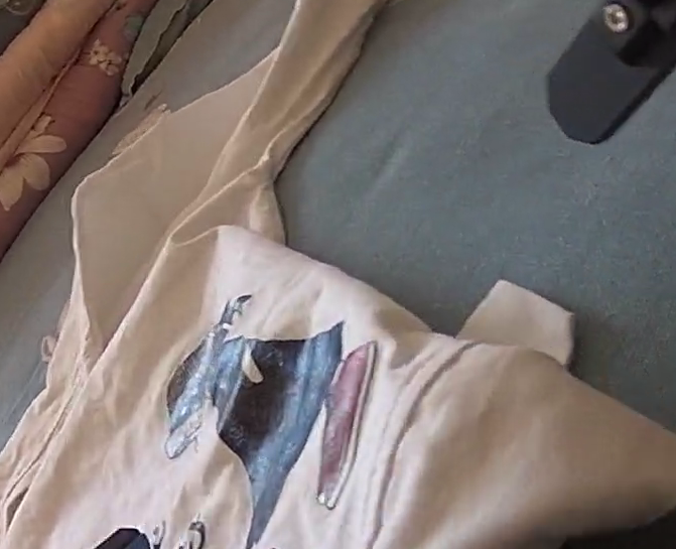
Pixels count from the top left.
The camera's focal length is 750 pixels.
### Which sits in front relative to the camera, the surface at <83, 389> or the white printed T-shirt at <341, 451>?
white printed T-shirt at <341, 451>

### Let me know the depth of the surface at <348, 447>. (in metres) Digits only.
0.177

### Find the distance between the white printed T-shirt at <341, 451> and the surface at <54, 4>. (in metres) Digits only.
1.061

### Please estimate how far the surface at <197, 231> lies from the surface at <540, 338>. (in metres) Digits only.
0.227

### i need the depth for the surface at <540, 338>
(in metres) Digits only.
0.199

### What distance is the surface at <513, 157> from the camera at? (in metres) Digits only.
0.273

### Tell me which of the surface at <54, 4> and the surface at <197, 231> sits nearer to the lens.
surface at <197, 231>

